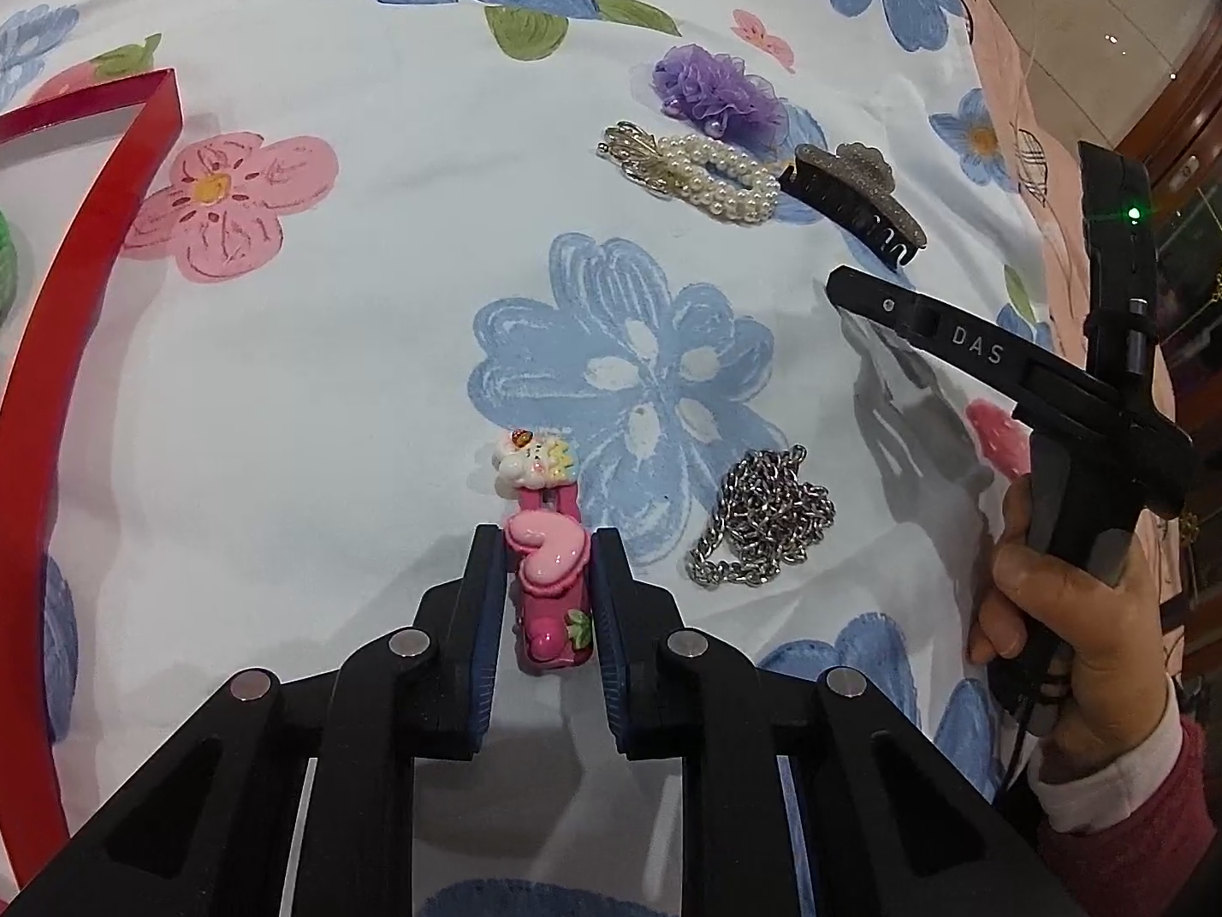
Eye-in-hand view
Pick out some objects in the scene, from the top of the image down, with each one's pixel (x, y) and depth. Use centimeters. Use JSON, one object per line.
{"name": "purple hair scrunchie", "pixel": [715, 94], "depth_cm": 24.0}
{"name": "pearl bracelet", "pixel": [720, 179], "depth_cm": 23.0}
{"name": "black hair claw clip", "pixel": [853, 186], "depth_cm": 23.2}
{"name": "silver metal chain", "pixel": [770, 518], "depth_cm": 15.2}

